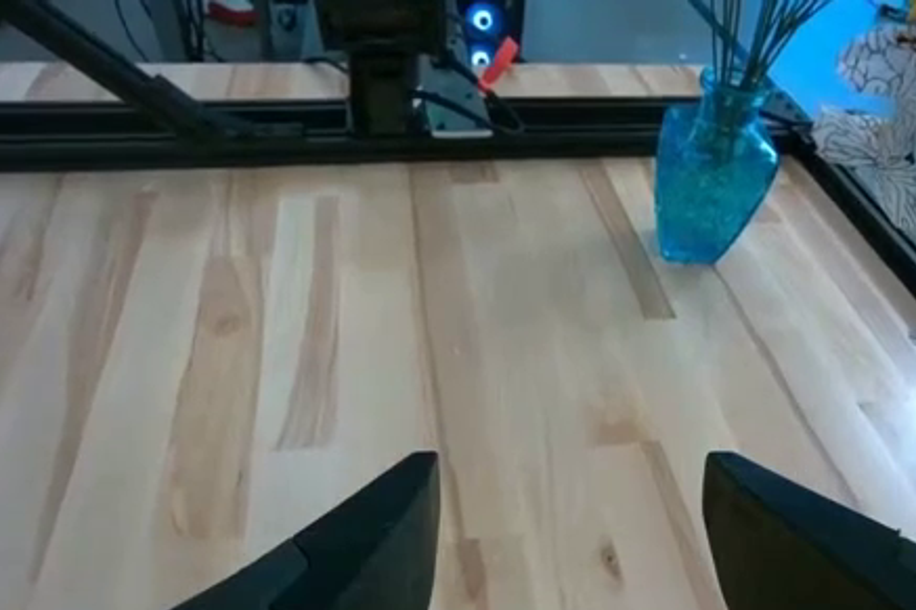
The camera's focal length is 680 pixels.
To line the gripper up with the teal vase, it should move 11.2 cm to the right and 2.8 cm up.
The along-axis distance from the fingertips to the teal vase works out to 35.9 cm.
